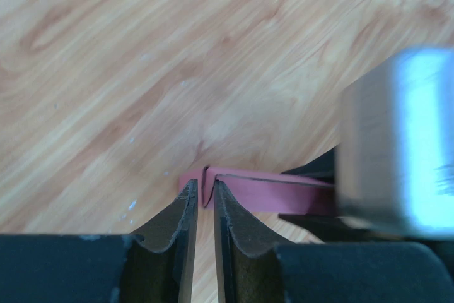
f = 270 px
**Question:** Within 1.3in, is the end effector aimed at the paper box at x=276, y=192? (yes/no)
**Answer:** No.

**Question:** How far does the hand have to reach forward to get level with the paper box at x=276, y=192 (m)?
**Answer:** About 0.008m.

